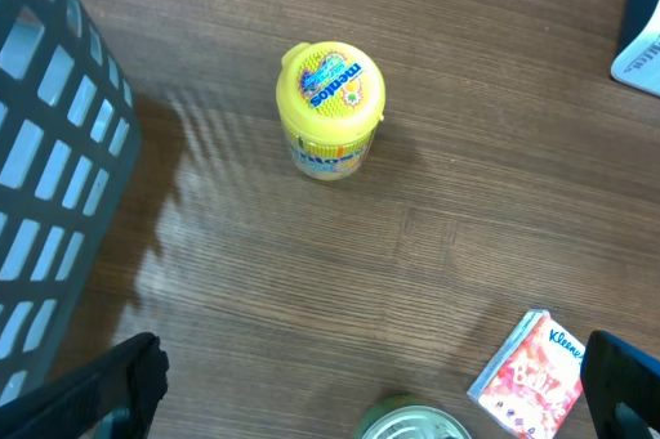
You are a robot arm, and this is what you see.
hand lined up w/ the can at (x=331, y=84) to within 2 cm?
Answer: No
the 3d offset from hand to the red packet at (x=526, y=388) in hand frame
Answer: Go 9 cm right, 14 cm down and 11 cm forward.
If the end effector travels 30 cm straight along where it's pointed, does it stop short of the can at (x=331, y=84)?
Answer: No
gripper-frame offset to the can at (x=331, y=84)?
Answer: In the gripper's own frame, the offset from the fingertips to the can at (x=331, y=84) is 2 cm left, 4 cm up and 15 cm forward.
